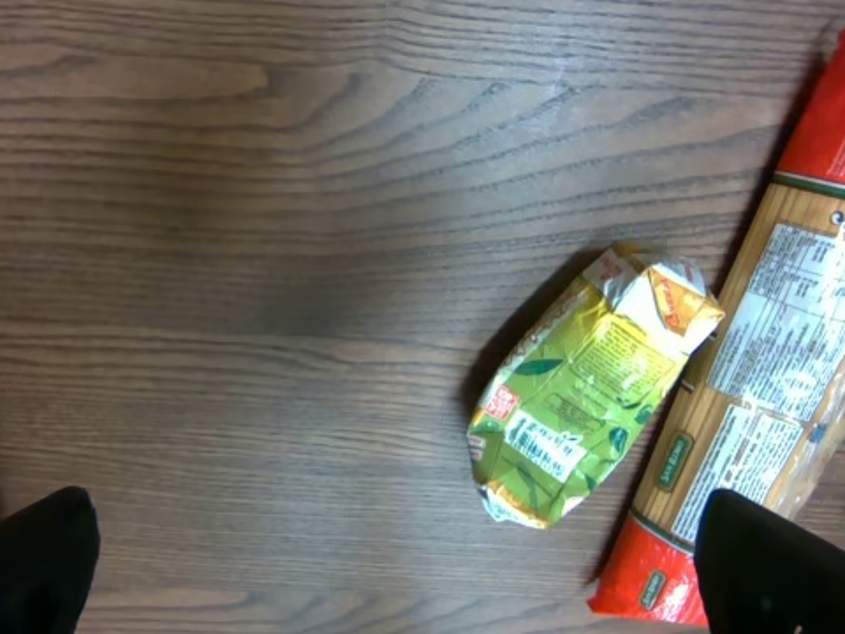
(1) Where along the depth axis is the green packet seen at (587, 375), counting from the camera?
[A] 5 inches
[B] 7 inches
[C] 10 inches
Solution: C
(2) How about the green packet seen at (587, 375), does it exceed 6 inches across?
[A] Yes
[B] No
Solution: B
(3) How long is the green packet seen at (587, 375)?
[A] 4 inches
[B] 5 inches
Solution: B
